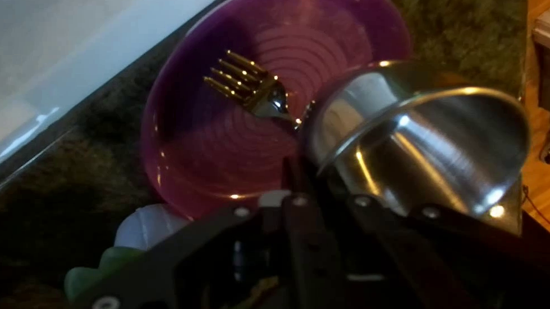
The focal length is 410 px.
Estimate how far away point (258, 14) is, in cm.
24.0
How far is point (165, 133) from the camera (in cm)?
26.1
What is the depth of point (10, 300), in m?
0.30
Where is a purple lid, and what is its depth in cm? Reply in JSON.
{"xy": [216, 146], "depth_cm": 27.9}
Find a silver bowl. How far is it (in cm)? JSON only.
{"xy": [421, 135], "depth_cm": 18.8}
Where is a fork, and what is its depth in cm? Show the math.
Location: (256, 90)
Edges: (216, 64), (288, 110)
Size in pixels = √((288 − 216)² + (110 − 64)²) = 85 px
Physical size ≈ 5.6 cm
Distance = focal length × physical size ÷ size in pixels = 410 × 5.6 ÷ 85 = 27.0 cm
